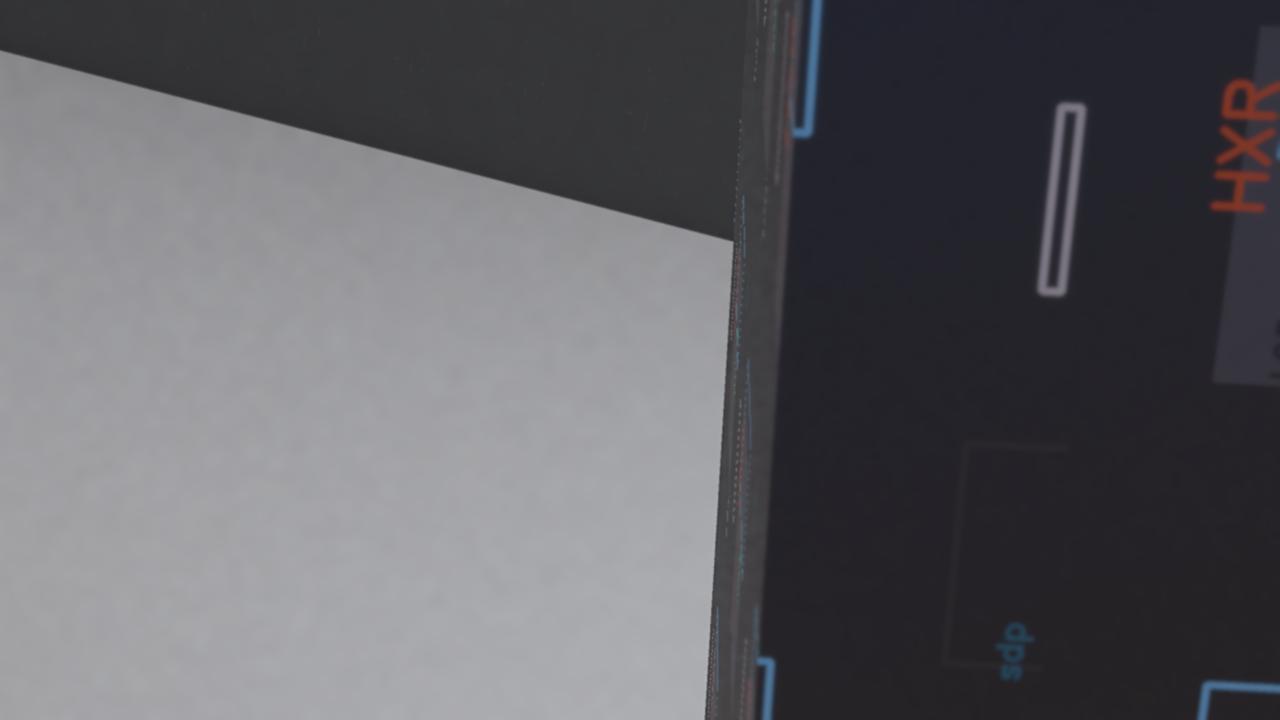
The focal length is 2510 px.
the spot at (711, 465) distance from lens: 278 centimeters.
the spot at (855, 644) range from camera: 23 centimeters.
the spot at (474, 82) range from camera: 372 centimeters.
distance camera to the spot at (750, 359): 30 centimeters.
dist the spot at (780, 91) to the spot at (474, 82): 350 centimeters.
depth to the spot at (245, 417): 285 centimeters.
